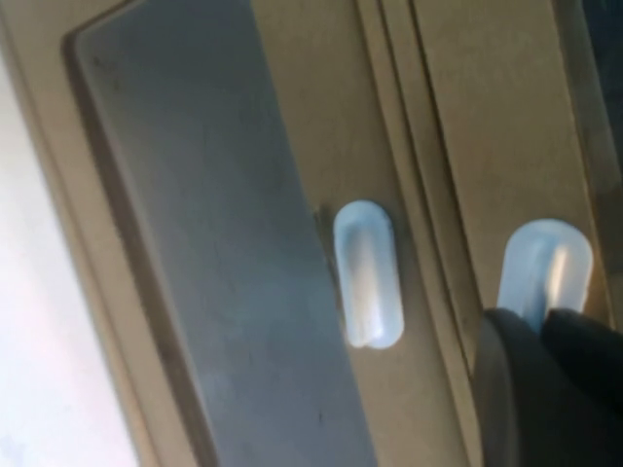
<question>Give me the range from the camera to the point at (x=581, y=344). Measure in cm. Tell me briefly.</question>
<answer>The point at (x=581, y=344) sits about 9.9 centimetres away.</answer>
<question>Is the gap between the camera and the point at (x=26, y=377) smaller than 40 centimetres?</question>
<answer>Yes.</answer>
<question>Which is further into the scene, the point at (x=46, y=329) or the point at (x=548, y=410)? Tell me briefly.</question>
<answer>the point at (x=46, y=329)</answer>
